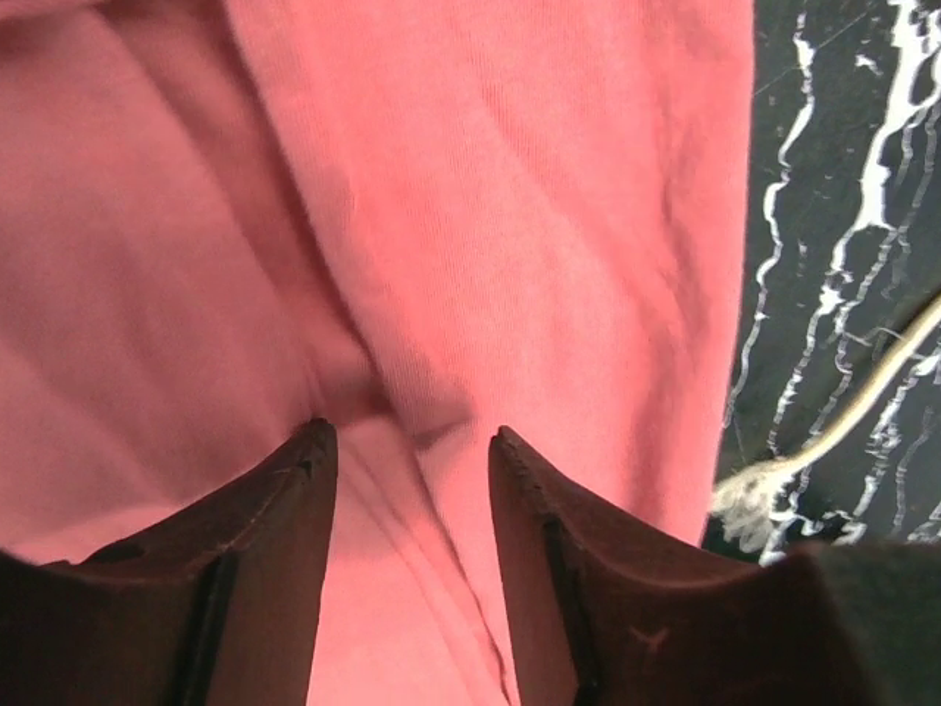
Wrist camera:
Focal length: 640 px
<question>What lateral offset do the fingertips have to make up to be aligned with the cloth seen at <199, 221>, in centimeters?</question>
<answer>Left: 3.8 cm.</answer>
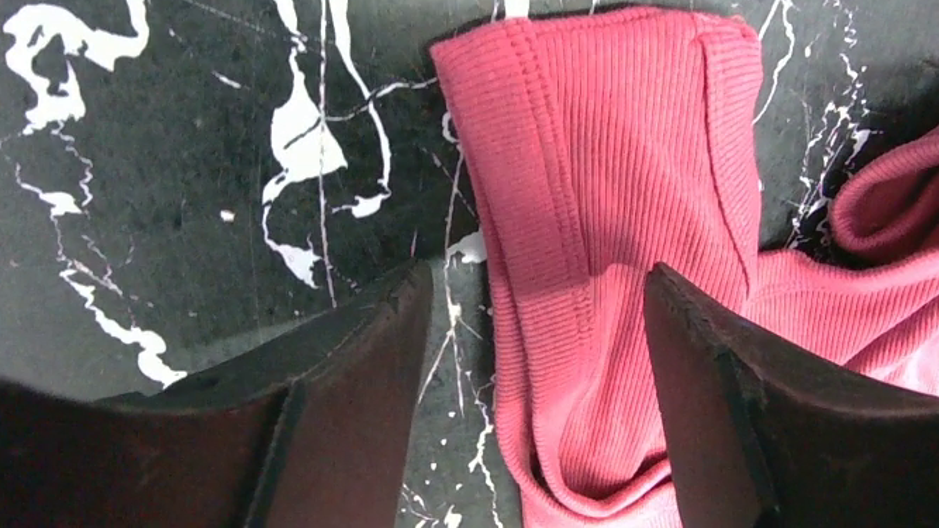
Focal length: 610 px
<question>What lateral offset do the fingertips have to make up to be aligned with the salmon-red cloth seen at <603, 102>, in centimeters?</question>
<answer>Right: 1.5 cm.</answer>
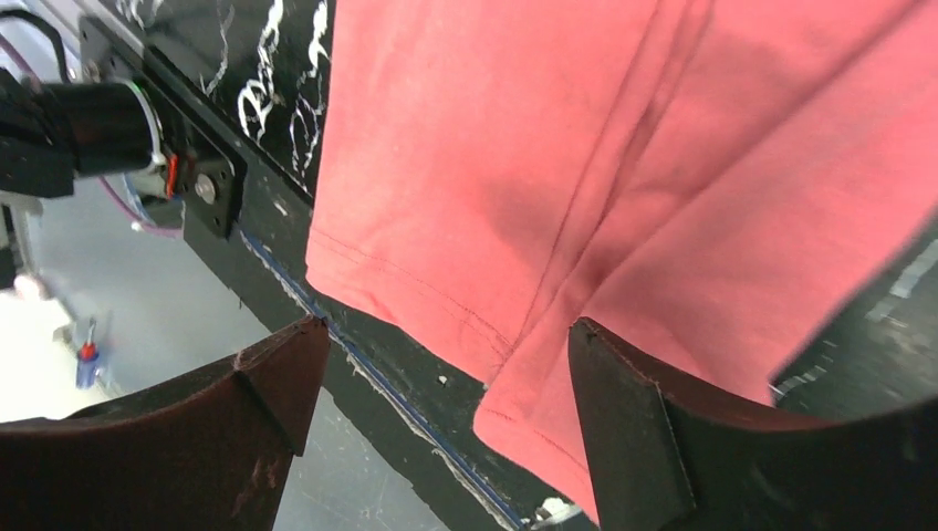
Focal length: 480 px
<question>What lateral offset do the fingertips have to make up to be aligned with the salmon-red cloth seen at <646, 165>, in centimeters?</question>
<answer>Right: 6.8 cm.</answer>
